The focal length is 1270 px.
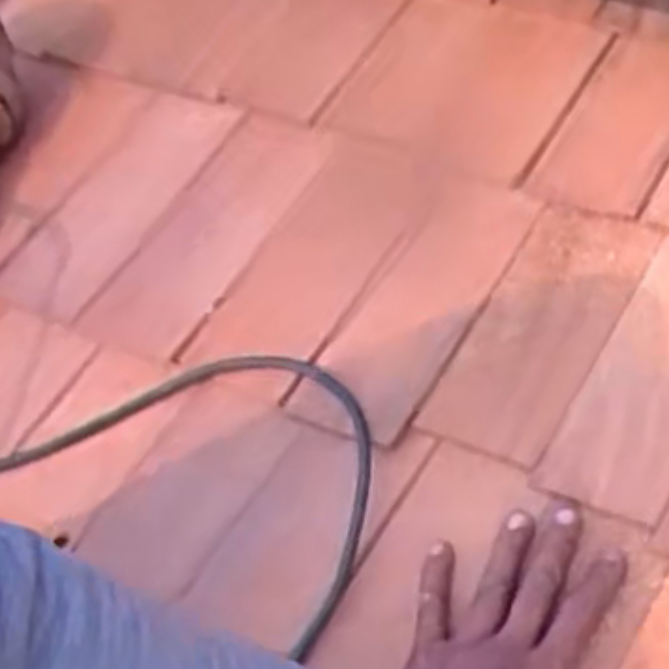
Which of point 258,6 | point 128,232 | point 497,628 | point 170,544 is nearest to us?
point 497,628

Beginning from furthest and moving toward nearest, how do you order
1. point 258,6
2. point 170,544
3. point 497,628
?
point 258,6
point 170,544
point 497,628

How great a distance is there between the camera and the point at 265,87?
89.7cm

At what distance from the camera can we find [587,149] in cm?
81.4

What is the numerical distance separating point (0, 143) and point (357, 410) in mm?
325

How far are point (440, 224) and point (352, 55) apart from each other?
0.157 metres

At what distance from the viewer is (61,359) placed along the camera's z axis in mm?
812

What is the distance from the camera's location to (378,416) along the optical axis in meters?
0.733

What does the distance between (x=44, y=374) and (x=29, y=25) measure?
11.20 inches

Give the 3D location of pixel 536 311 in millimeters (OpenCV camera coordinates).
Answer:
(122, -14, 762)

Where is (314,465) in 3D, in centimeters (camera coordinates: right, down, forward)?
(-1.1, 7.5, 73.4)

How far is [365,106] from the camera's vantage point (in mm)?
868

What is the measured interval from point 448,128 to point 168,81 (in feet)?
0.672

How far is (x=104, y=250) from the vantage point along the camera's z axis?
85.1cm

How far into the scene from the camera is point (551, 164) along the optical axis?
0.806m

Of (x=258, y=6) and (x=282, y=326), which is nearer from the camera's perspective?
(x=282, y=326)

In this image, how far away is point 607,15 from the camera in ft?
2.854

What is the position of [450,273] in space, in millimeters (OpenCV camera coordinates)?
(71, -37, 781)

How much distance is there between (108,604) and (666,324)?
42.3 centimetres

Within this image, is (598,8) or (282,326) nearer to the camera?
(282,326)

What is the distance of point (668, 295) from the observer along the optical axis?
2.473ft

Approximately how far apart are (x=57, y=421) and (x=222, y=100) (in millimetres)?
254
